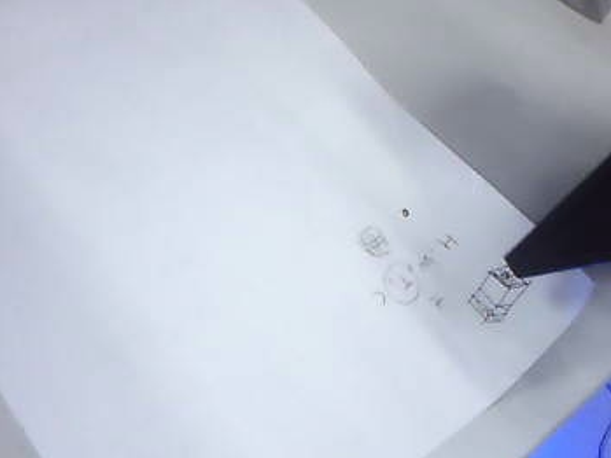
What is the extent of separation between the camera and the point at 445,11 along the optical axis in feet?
1.337

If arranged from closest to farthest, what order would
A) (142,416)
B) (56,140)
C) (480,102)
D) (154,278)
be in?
(142,416)
(154,278)
(56,140)
(480,102)

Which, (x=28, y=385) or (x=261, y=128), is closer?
(x=28, y=385)

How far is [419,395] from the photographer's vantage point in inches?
11.85

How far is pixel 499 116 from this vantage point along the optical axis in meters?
0.376

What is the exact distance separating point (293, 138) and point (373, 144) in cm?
3.7

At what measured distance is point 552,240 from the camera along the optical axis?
10.83 inches

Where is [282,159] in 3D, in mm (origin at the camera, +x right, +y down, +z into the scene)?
(-10, -30, 352)

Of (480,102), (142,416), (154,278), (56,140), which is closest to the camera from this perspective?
(142,416)

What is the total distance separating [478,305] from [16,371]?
0.583 feet

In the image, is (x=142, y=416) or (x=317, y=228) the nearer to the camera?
(x=142, y=416)

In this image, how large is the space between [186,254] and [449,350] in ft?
0.367

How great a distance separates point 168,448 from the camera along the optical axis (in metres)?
0.284

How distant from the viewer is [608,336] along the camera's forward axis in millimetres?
320

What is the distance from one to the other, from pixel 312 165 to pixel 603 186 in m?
0.132

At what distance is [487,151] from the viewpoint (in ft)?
1.196

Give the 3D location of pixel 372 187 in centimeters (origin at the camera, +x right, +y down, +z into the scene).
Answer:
(2.9, -1.8, 34.8)

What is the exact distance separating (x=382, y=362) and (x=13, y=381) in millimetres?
134

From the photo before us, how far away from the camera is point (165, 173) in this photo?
1.123 feet

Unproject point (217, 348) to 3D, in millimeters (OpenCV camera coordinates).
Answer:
(-33, 46, 304)

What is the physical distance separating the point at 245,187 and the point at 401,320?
0.288ft

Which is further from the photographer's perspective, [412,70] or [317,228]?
[412,70]

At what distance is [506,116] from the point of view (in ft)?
1.235
